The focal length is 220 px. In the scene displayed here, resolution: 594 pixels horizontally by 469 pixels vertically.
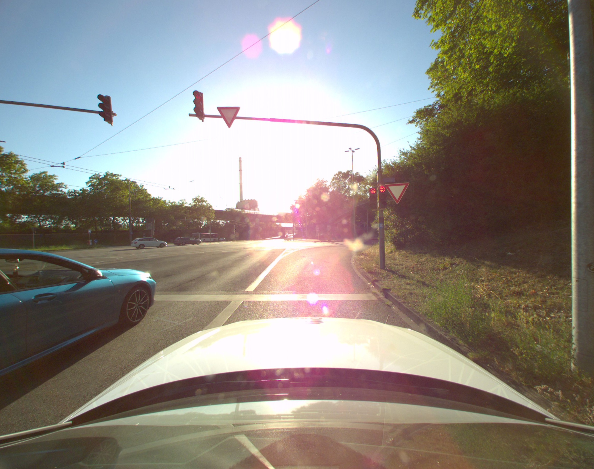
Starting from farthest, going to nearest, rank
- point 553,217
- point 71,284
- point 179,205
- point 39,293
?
point 179,205 → point 553,217 → point 71,284 → point 39,293

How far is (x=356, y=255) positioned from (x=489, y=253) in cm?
724

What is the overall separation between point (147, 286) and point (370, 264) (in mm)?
7172

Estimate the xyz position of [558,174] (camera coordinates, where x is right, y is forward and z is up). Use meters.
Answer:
(7.91, 6.83, 1.78)

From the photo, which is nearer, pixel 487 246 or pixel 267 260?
pixel 487 246

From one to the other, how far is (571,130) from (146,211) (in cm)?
7436

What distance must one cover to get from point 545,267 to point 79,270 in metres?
8.31

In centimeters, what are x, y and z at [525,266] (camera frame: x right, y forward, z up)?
(504, 499, -74)

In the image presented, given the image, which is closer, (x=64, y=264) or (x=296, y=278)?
(x=64, y=264)

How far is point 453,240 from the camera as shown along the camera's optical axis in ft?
26.7

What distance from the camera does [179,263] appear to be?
12.1 metres

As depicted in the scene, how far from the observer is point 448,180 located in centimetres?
873

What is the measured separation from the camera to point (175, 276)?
8229mm

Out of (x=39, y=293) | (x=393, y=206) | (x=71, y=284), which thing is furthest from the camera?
(x=393, y=206)

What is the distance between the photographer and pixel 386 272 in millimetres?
7579

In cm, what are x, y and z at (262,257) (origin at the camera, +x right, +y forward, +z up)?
(-247, 1419, -154)

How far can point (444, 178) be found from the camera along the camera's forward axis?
8.73 meters

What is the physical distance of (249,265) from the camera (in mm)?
10677

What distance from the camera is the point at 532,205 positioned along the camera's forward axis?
701 centimetres

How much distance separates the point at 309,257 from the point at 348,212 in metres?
45.8

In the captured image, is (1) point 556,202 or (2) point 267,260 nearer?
(1) point 556,202

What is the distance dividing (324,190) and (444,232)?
70798 mm

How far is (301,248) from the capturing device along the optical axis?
70.1 feet
